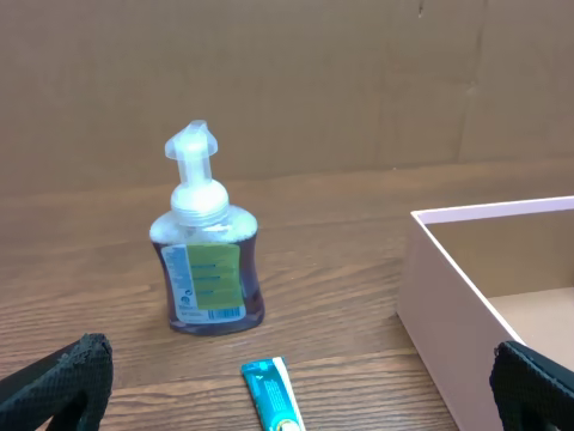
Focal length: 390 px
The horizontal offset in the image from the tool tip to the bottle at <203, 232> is 7.3cm left.
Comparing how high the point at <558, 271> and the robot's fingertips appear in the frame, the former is higher.
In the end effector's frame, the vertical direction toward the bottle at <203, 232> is down.
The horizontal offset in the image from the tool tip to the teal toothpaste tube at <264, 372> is 2.9cm left.
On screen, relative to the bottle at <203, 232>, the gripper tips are lower.
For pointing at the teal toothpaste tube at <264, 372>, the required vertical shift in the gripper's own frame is down.
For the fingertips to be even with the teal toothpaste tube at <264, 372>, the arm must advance 13.6cm.
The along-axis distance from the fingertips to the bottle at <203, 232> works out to 17.5cm.
